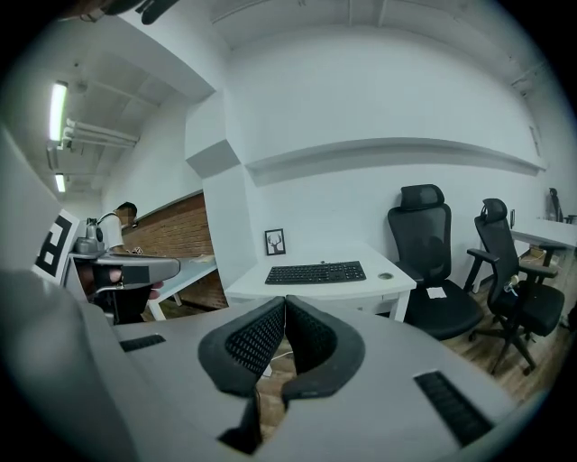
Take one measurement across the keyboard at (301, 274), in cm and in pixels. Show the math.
Physical size ≈ 45.1 cm
Edge pixels: (266, 276), (364, 271)
Size in the image = √((364 − 266)² + (276 − 271)²) = 98 px
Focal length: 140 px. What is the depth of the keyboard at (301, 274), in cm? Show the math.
Depth = focal length × physical size / size in the image = 140 × 45.1 / 98 = 64.4 cm
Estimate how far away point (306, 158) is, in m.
0.978
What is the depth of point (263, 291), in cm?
54.6
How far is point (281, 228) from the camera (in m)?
1.077
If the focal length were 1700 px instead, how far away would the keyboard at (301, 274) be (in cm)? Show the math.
Depth = focal length × physical size / size in the image = 1700 × 45.1 / 98 = 782.3 cm
